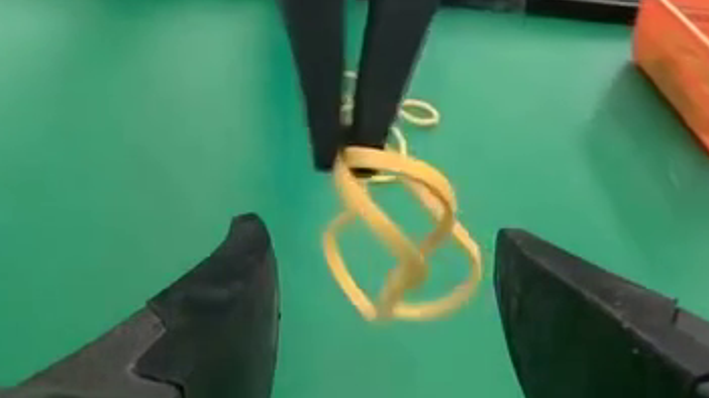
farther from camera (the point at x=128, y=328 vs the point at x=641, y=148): The point at x=641, y=148
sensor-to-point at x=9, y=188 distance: 0.28 metres
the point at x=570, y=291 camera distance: 0.08 metres
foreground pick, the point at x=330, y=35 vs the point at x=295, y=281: The point at x=330, y=35
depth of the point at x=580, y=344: 0.08 metres
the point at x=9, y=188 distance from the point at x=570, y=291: 0.27 metres
